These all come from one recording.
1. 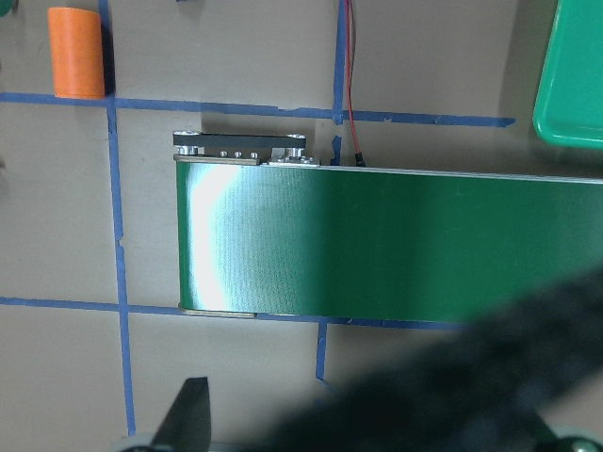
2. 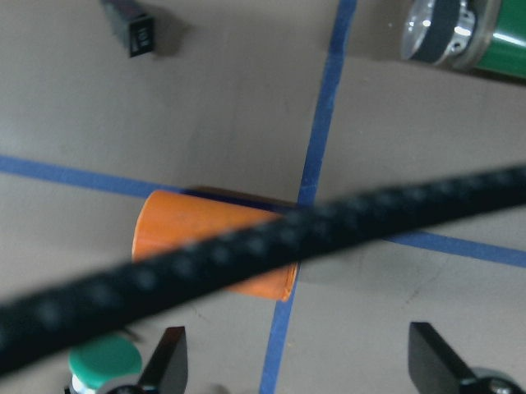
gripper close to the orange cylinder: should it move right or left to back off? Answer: right
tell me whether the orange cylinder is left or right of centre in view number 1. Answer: left
